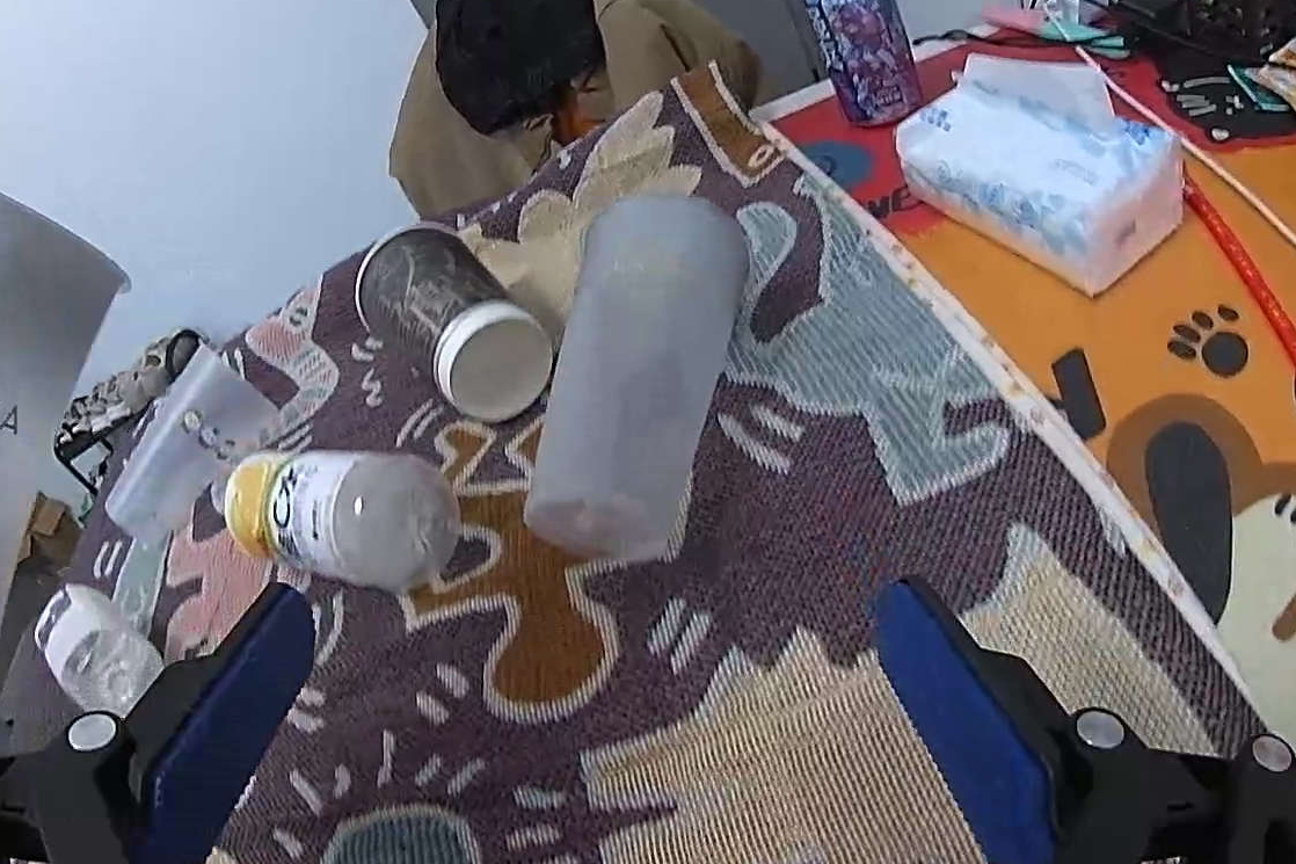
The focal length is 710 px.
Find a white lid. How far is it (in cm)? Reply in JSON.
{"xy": [496, 365], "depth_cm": 37.3}
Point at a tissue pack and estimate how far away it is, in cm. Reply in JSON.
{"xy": [1046, 176], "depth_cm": 26.5}
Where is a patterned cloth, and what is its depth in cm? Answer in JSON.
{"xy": [710, 745], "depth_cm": 21.1}
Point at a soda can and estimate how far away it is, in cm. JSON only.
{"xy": [866, 43], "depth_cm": 42.0}
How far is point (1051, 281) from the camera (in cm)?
29.2
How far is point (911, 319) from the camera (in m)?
0.304
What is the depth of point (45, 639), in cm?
33.7
